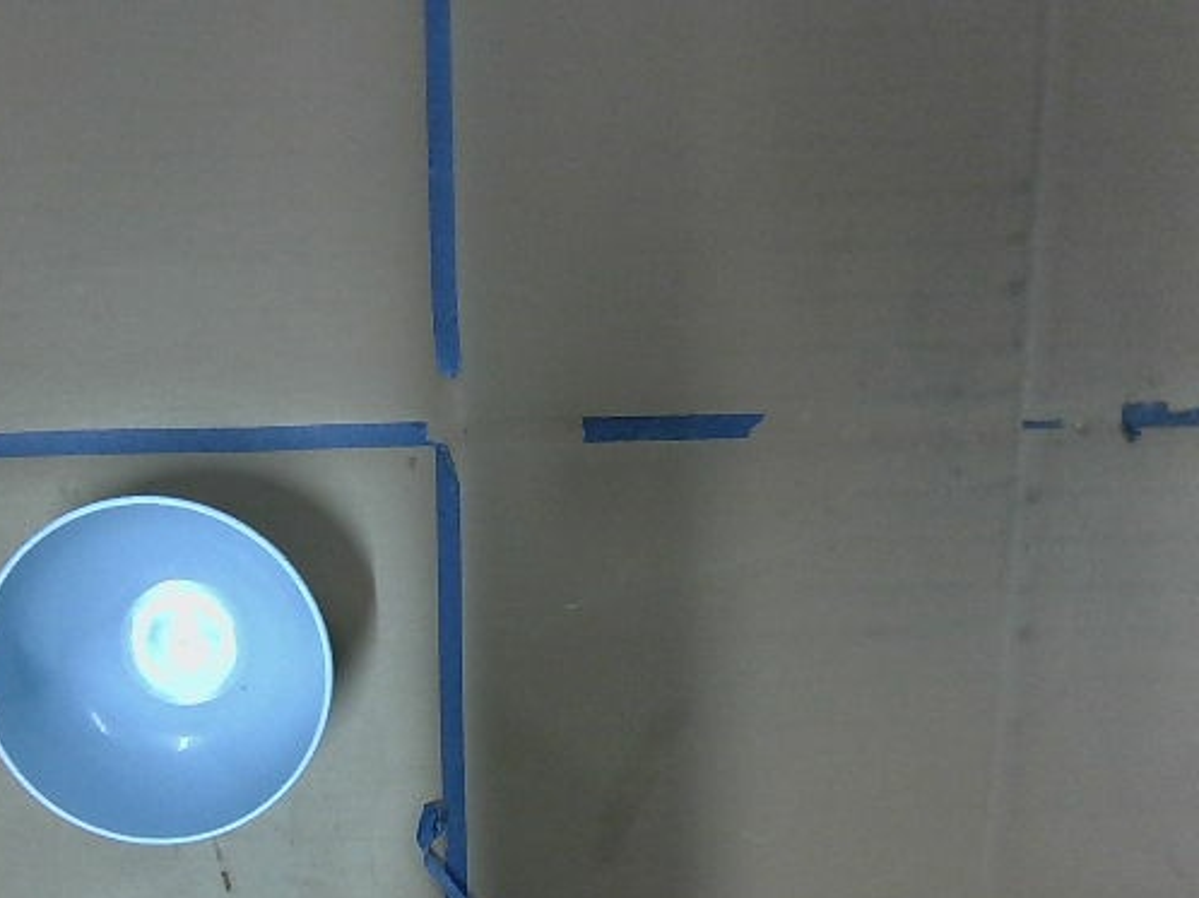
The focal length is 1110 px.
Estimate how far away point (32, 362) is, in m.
0.45
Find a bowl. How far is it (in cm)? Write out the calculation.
Location: (152, 651)
Edges: (154, 497), (154, 841)
Size in the image = 841 − 497 = 344 px
Physical size ≈ 13.6 cm
Depth = focal length × physical size ÷ size in the image = 1110 × 13.6 ÷ 344 = 43.9 cm
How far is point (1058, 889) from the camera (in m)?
0.50
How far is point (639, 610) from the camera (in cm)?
47.3
